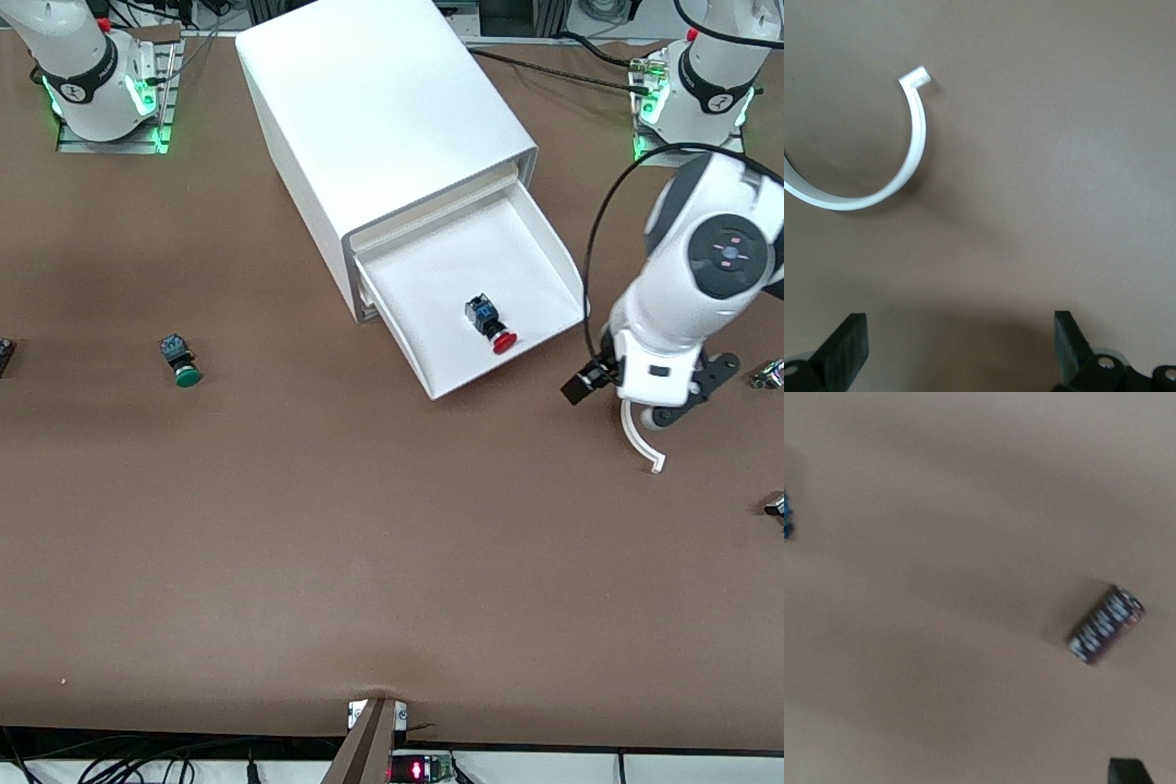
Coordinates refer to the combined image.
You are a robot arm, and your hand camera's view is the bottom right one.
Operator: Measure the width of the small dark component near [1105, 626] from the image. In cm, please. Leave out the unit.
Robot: 3.5
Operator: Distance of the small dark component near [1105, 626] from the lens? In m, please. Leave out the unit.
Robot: 0.510
